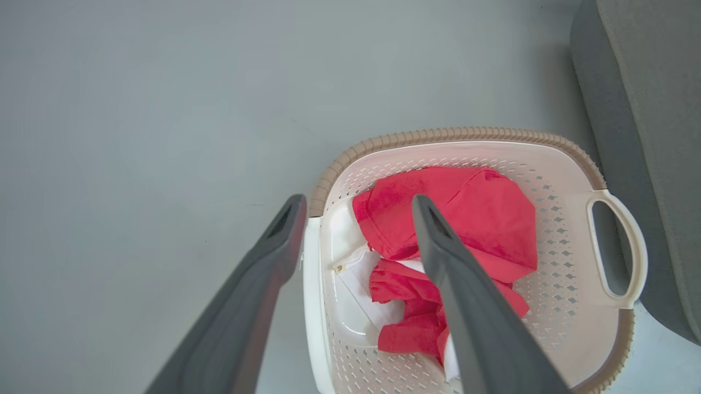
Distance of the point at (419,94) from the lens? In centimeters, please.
38
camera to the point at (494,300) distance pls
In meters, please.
0.06
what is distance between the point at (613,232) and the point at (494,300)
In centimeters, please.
47
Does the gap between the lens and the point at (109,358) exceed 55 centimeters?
no
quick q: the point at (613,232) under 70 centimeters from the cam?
yes
